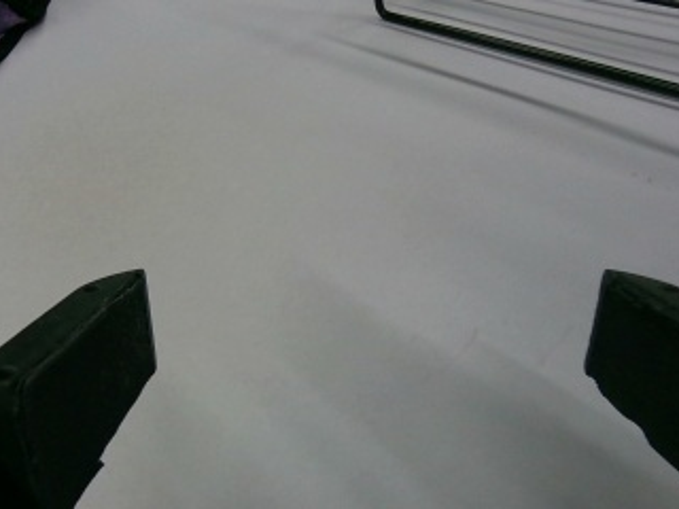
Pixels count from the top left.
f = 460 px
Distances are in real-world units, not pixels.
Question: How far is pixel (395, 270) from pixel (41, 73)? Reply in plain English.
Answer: Estimated: 10.7 in.

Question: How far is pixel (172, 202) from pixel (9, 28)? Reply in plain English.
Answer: Estimated: 9.7 in.

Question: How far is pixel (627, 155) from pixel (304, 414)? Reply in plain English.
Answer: Estimated: 5.4 in.

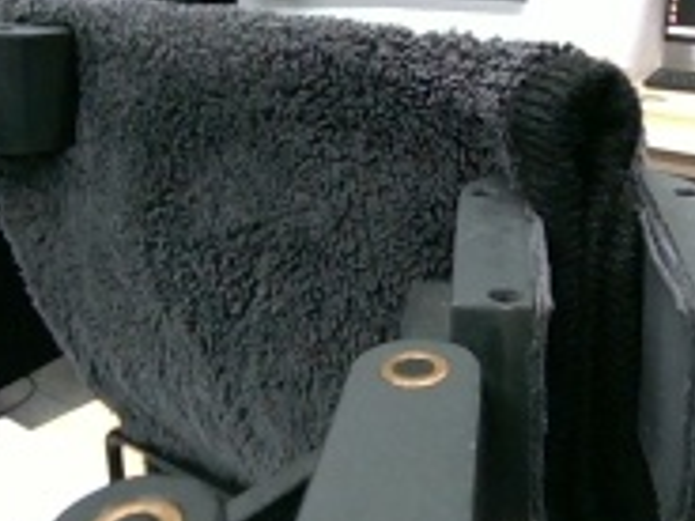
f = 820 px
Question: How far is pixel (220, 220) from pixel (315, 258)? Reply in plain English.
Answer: Estimated: 1.0 in.

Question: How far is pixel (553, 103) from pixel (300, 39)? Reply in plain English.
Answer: Estimated: 2.0 in.

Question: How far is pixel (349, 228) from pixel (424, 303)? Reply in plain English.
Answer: Estimated: 1.3 in.

